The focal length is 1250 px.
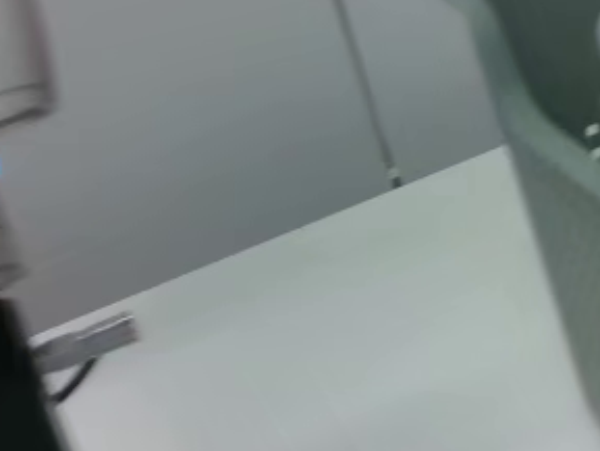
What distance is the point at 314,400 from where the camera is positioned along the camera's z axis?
0.603 metres

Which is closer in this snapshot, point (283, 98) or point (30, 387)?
point (30, 387)

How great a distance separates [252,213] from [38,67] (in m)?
0.586

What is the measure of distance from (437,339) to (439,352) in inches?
0.46

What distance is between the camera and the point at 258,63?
2.852 ft

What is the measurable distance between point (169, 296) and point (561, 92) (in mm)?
331

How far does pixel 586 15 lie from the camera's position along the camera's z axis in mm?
493

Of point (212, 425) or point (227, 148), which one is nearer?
point (212, 425)

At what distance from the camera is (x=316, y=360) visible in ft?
2.080

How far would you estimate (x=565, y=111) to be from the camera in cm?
50.2

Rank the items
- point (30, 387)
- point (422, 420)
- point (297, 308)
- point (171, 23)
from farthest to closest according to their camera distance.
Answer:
point (171, 23) > point (297, 308) > point (422, 420) > point (30, 387)

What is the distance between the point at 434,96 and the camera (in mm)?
891

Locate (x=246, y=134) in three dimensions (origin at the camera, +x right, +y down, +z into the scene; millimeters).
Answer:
(-38, -65, 889)

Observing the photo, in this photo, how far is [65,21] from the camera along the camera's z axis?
84.6 cm

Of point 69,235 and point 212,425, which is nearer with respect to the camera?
point 212,425

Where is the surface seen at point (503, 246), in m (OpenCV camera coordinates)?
(0.111, 0.011, 0.678)

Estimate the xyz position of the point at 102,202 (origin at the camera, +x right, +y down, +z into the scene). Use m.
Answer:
(-0.139, -0.016, 0.901)

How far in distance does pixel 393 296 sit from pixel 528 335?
9.7cm

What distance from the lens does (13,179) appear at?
2.918ft

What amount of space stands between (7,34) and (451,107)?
0.601m

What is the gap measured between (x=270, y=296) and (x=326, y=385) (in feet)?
0.373

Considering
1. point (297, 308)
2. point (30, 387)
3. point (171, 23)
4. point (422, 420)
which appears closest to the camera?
point (30, 387)

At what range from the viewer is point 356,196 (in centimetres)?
91.6
